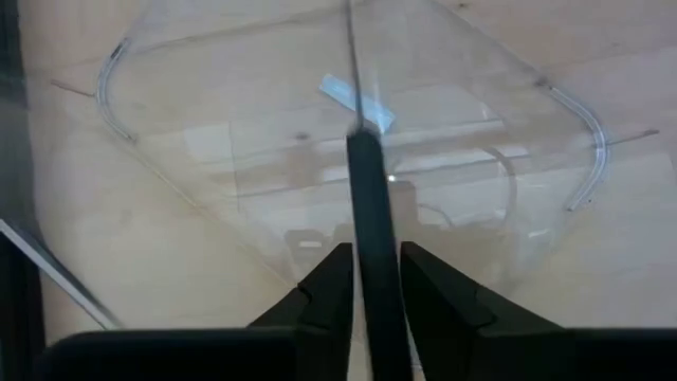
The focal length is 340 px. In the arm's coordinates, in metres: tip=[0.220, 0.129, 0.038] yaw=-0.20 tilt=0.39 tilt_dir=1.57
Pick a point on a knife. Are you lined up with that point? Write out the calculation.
Knife: pixel (369, 229)
Spot straight below the gripper: (373, 254)
Error right in the image ≈ -0.002 m
Error up in the image ≈ 0.008 m
Image right, in the arm's axes = (cos(yaw), sin(yaw)) = (cos(-0.20), sin(-0.20)) = (0.980, -0.199)
Image up, in the arm's axes = (-sin(yaw), cos(yaw)) = (0.199, 0.980)
Move = error right * image right + error up * image up = -0.002 * (0.980, -0.199) + 0.008 * (0.199, 0.980) = (0.000, 0.008) m
Target = tip + move = (0.220, 0.129) + (0.000, 0.008) = (0.220, 0.137) m
Length of the move = sqrt(0.000^2 + 0.008^2) = 0.008 m
Lined up (within 0.02 m)? 0.008 < 0.02, so yes
